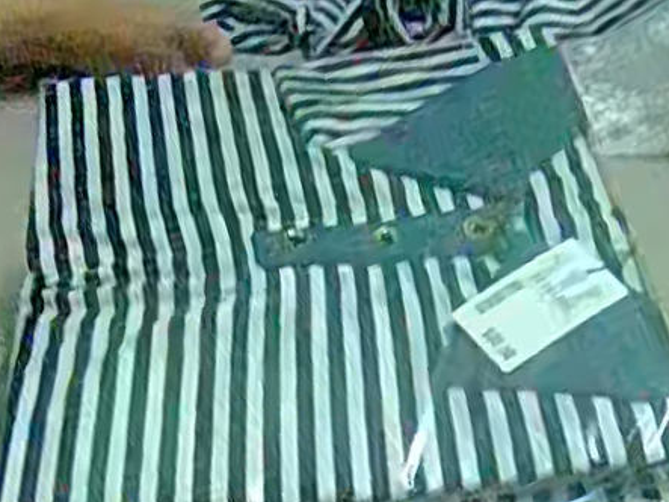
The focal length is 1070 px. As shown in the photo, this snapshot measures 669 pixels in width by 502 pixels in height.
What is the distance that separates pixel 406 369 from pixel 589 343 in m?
0.073

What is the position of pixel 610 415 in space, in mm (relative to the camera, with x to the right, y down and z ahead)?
(106, 63, 417)

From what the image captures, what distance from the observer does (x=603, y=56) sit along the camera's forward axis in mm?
775

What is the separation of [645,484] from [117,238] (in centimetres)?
24.9

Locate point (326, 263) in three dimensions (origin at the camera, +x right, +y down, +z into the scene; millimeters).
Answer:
(-3, 6, 472)

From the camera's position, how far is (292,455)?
0.419 metres

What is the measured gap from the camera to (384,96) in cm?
54.4

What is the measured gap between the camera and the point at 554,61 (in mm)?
549

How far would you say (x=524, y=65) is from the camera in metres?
0.546

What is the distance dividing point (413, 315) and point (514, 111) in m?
0.124

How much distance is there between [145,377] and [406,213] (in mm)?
138

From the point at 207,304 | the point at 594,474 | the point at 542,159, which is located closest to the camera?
the point at 594,474

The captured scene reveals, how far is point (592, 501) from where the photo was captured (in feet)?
1.382

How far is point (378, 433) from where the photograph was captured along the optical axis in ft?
1.398

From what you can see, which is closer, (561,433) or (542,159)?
(561,433)

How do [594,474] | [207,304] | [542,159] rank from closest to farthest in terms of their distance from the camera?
[594,474]
[207,304]
[542,159]

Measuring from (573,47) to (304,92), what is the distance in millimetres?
295

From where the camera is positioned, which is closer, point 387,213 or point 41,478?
point 41,478

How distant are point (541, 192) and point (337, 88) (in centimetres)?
12.8

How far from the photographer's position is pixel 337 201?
495 millimetres

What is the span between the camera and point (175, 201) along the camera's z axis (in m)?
0.501

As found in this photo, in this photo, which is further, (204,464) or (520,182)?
(520,182)

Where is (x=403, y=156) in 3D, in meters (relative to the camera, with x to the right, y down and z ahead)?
(0.032, -0.044, 0.510)
